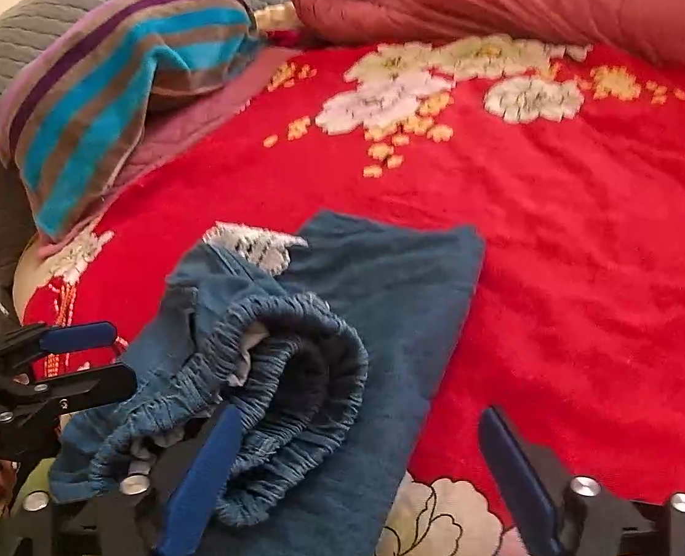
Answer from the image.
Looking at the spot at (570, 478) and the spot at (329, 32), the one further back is the spot at (329, 32).
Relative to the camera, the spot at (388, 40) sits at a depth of 60.7cm.
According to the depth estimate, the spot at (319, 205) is 28.9cm from the camera.
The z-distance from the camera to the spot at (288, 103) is 51.8cm.
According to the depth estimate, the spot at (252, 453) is 12.8cm from the camera.
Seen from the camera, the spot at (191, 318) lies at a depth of 17.8cm.
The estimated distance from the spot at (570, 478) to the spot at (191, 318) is 17.2cm.
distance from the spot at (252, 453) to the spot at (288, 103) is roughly 51.2cm
